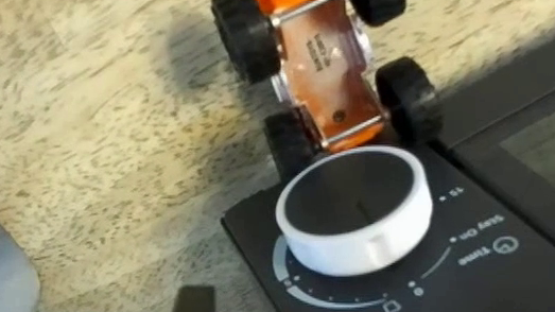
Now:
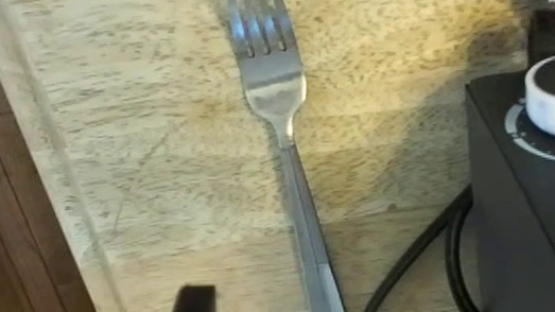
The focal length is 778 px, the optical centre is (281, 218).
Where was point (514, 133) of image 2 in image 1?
[286, 279]
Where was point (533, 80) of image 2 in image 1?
[284, 216]
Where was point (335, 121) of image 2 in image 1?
[91, 297]
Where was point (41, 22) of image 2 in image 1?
out of view
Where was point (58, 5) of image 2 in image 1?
out of view
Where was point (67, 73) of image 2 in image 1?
out of view
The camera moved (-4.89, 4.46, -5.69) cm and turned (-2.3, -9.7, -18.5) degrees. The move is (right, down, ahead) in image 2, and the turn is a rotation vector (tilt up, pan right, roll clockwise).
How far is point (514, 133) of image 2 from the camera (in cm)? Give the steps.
Match in image 1: (286, 279)
Lens distortion: small
Without the rotation = (286, 279) rotated by (2.3, 9.7, 18.5) degrees = (402, 268)
Disparity in y = 268 − 133 = 135 px
Pixels from centre = 268 − 218 = 50 px
Depth = (focal length × move down − pixels from centre × move ahead) ÷ disparity = (778 × 4.46 − 50 × (-5.69)) ÷ 135 = (3469.88 − (-284.5)) ÷ 135 = 3754.38 ÷ 135 = 27.8 cm
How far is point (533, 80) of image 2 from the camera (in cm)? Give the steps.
Match in image 1: (284, 216)
Lens distortion: small
Without the rotation = (284, 216) rotated by (2.3, 9.7, 18.5) degrees = (420, 207)
Disparity in y = 207 − 80 = 127 px
Pixels from centre = 207 − 218 = -11 px
Depth = (focal length × move down − pixels from centre × move ahead) ÷ disparity = (778 × 4.46 − (-11) × (-5.69)) ÷ 127 = (3469.88 − 62.59) ÷ 127 = 3407.29 ÷ 127 = 26.8 cm
